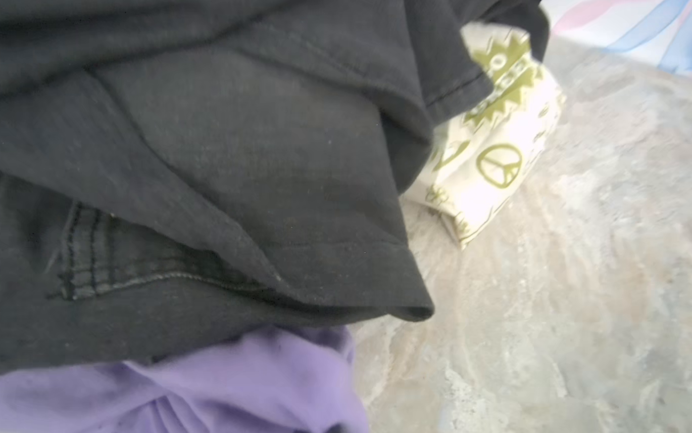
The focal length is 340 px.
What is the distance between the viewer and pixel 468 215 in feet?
0.768

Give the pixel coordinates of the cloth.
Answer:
(206, 422)

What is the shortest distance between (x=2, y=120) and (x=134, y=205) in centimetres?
5.0

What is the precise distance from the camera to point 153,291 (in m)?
0.116

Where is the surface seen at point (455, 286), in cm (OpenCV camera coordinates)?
(7.7, 4.8, 24.7)

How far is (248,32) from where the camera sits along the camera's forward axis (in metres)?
0.141

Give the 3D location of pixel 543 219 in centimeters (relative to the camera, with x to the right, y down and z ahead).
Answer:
(15.8, 0.4, 29.0)

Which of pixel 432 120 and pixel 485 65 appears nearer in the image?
pixel 432 120

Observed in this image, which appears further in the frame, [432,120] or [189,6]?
[432,120]

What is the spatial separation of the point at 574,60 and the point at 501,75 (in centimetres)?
18.5

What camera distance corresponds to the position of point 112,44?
11.5 cm

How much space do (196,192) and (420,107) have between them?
12.0cm

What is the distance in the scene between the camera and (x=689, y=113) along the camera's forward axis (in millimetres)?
388

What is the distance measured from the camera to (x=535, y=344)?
0.806ft

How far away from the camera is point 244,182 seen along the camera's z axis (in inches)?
5.09

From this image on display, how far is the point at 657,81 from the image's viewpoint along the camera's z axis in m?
0.397

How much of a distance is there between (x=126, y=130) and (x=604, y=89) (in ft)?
1.407

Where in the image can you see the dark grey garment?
(153, 144)
